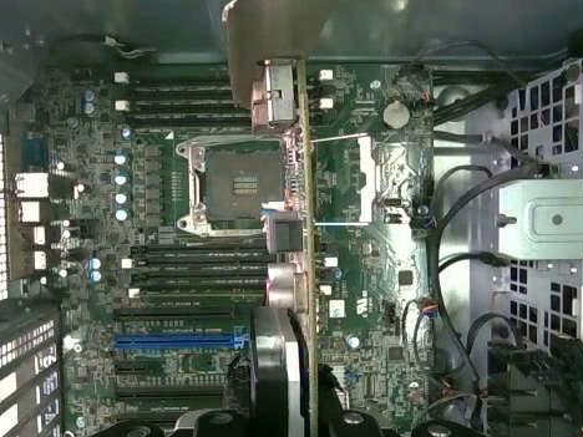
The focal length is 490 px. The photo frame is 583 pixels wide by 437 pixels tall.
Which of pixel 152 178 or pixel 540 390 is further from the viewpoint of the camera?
pixel 152 178

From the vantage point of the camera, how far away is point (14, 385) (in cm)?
28.5

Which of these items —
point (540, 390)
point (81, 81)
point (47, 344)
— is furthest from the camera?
point (81, 81)

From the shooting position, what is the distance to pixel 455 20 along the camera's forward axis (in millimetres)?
293

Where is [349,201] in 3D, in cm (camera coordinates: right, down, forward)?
(4.3, -1.3, 37.4)

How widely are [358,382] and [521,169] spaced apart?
19.1 centimetres

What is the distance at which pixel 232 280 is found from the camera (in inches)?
14.41

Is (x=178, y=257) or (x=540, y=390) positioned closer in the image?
(x=540, y=390)

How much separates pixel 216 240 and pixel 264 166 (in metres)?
0.067

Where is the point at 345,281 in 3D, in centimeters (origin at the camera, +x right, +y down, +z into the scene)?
(4.1, 4.8, 37.4)

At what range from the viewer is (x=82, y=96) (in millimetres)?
358

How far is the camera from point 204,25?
0.949ft

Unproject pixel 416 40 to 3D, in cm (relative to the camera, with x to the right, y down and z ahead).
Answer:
(8.2, -11.7, 33.1)

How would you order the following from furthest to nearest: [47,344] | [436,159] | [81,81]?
[436,159], [81,81], [47,344]

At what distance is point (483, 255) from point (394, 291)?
79 mm

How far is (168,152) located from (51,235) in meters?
0.107

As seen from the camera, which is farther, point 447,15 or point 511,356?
point 511,356

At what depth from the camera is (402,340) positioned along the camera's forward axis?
1.240ft

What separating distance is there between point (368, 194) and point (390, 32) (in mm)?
102

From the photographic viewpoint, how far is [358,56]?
0.364 meters

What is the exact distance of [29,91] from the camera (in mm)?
337

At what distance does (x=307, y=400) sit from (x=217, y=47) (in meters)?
0.277

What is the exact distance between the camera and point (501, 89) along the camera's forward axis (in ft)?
1.280
